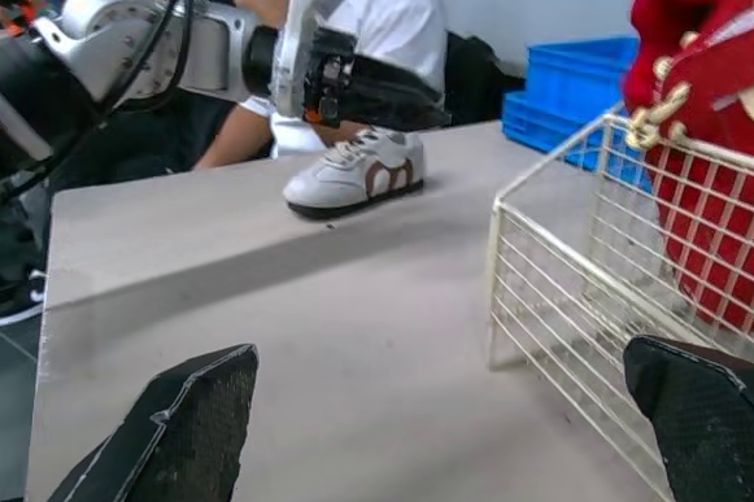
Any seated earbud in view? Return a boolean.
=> false
What size is the small white shoe at (357,184) along its longest edge? Answer in a sentence. It may not be in the frame, in which case answer None.
=> A ruler laid along the small white shoe at (357,184) would read about 6.0 inches.
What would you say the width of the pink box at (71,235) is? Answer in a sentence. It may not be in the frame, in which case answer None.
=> None
